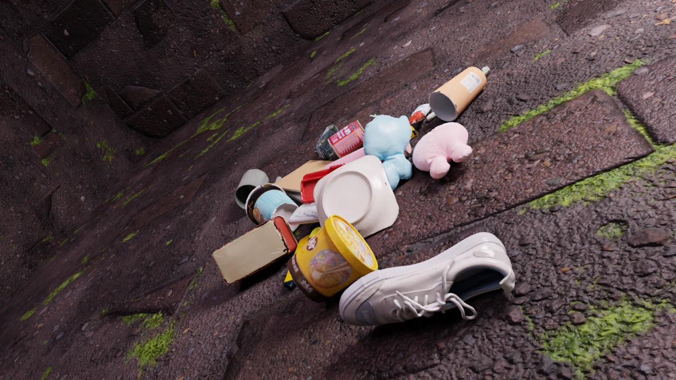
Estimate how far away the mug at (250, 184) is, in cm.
137.2
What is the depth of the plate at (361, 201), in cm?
94.0
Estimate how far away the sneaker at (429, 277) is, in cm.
64.5
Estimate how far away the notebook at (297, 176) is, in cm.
125.0
